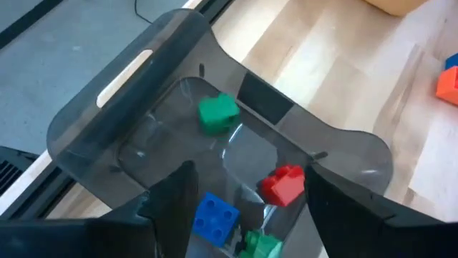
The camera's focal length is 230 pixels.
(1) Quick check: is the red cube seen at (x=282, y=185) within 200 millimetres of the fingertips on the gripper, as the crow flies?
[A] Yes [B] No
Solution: A
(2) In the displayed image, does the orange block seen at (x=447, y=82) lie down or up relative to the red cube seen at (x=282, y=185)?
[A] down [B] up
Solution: B
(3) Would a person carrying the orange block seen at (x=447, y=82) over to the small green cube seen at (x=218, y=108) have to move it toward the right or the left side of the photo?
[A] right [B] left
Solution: B
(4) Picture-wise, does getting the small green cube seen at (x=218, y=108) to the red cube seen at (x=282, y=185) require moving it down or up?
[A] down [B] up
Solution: A
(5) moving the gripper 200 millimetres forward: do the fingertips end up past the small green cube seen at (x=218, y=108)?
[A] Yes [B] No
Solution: A
